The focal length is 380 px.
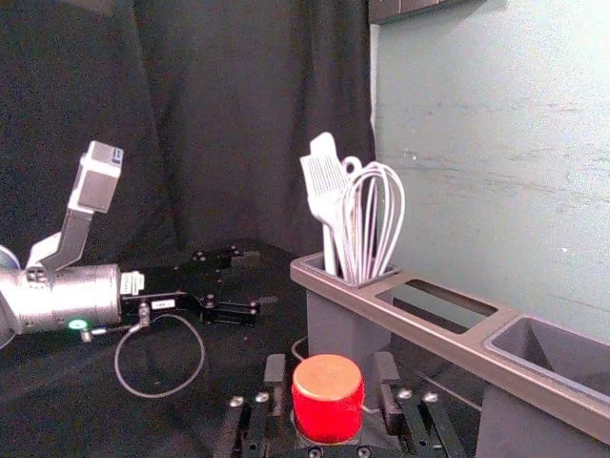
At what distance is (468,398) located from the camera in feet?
1.248

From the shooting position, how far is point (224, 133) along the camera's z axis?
80.7cm

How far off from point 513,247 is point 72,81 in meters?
0.860

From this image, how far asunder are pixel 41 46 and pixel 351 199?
0.630 m

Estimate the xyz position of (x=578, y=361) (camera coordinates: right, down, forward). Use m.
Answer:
(0.144, 0.069, 0.196)

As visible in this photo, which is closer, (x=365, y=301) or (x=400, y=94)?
(x=365, y=301)

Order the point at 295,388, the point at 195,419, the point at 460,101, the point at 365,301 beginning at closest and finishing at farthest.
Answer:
the point at 295,388 < the point at 365,301 < the point at 195,419 < the point at 460,101

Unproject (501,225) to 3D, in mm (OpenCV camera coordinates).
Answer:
(389, -8, 736)

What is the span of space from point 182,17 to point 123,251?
1.543ft

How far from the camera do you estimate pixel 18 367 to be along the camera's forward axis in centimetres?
44.4

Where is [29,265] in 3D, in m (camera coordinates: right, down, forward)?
(-0.231, 0.030, 0.312)

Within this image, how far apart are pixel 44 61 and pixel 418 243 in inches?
32.33

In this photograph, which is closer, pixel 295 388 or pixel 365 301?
pixel 295 388

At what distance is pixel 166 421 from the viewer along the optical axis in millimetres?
351

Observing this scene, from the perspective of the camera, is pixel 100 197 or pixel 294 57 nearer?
pixel 100 197

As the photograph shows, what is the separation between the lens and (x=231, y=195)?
85.5 cm

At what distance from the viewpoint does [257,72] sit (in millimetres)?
796

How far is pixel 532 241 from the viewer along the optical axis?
698 millimetres

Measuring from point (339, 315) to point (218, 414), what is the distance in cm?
17.4

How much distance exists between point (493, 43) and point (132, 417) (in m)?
0.790

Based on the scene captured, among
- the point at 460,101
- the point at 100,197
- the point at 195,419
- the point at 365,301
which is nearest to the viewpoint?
the point at 365,301

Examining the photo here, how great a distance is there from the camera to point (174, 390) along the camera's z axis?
38.0 cm

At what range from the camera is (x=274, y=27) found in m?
0.783
